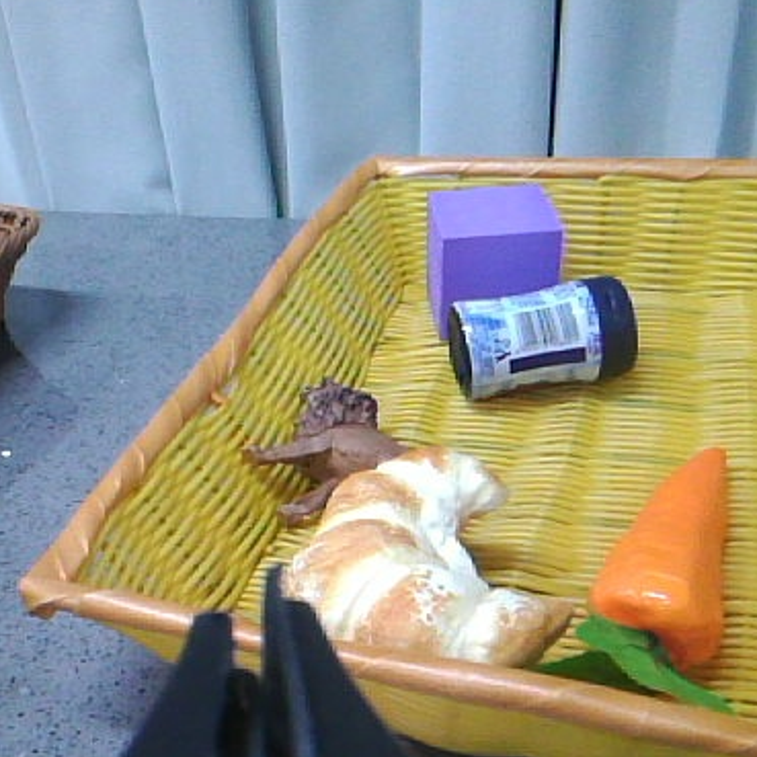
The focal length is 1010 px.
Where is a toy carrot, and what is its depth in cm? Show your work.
Pixel: (661, 577)
Edge pixels: (609, 554), (722, 558)
Apparent size = sqrt((722 - 609)**2 + (558 - 554)**2) = 113 px
Real size ~ 3.7 cm
Depth = focal length * real size / apparent size = 1010 * 3.7 / 113 = 33.1 cm
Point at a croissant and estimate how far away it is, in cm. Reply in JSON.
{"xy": [388, 575], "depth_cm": 31.4}
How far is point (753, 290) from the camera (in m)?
0.538
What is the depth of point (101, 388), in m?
0.556
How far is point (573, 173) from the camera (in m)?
0.550
